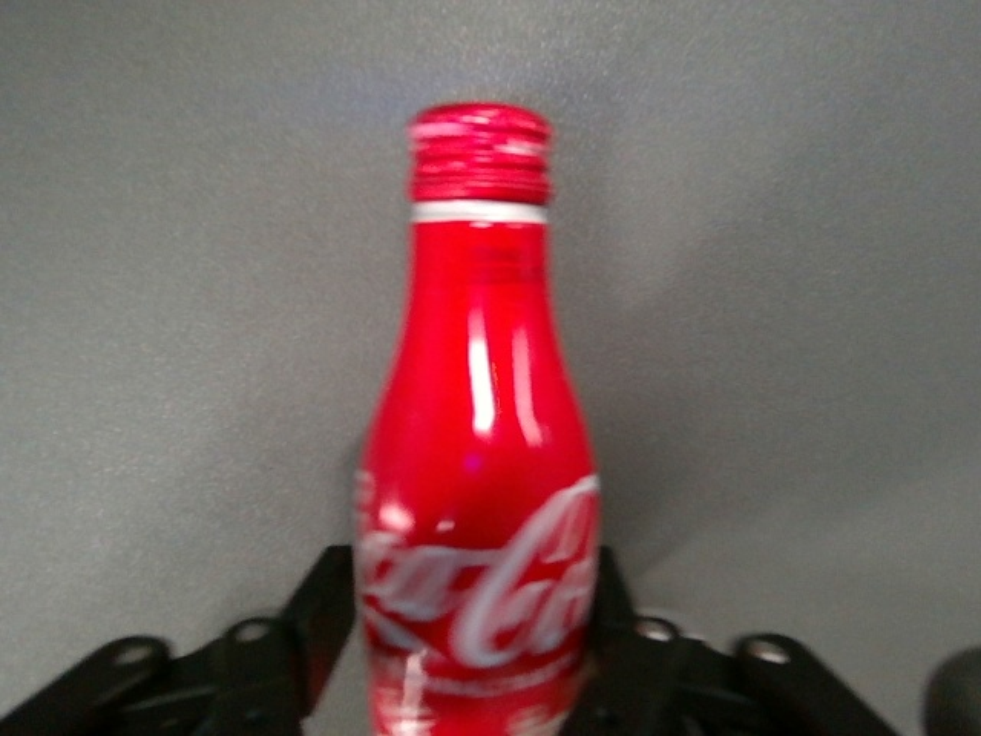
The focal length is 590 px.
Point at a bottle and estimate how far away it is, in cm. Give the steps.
Pixel: (480, 416)
Endpoints: (374, 419), (580, 419)
Span in pixels = 580 - 374 = 206 px
Real span ~ 4.4 cm
Distance from the camera = focal length * real span / span in pixels = 590 * 4.4 / 206 = 12.6 cm
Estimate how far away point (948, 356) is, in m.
0.15
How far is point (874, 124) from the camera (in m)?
0.14
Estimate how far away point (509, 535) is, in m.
0.11
